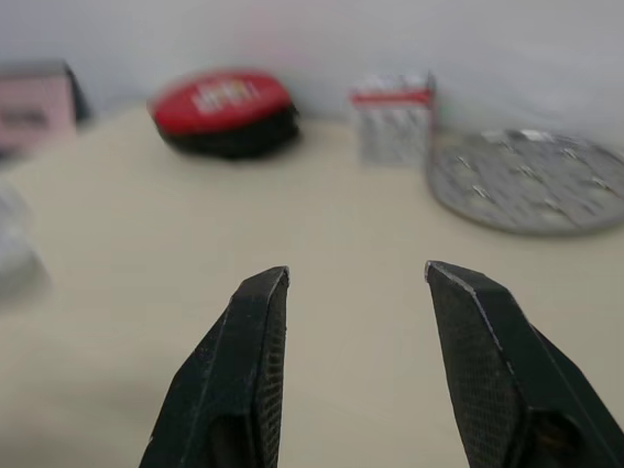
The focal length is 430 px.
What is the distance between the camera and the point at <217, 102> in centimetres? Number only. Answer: 60.5
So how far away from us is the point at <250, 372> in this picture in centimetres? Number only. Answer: 6.3
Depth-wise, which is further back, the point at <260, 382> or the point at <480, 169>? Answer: point at <480, 169>
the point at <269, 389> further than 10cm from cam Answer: No.
